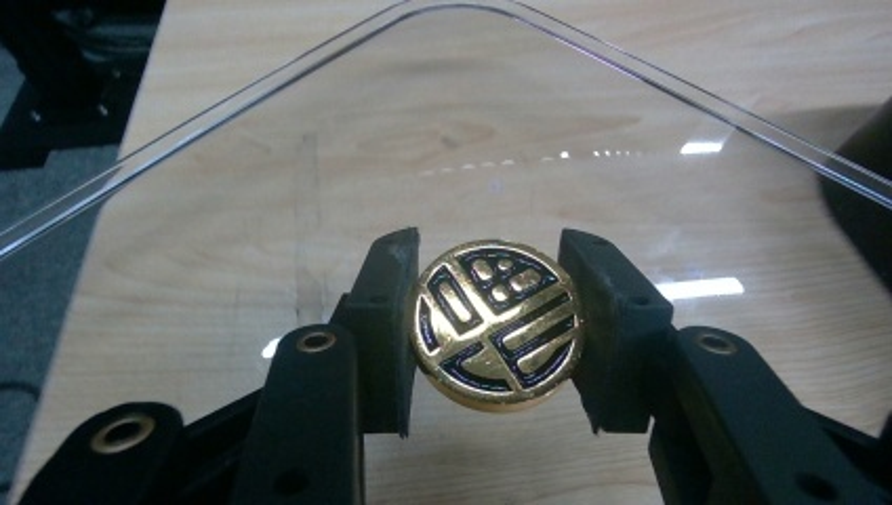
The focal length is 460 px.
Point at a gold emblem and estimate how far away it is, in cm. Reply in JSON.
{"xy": [497, 322], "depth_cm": 9.0}
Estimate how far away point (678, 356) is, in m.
0.071
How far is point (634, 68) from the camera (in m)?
0.243
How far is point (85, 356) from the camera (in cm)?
14.7
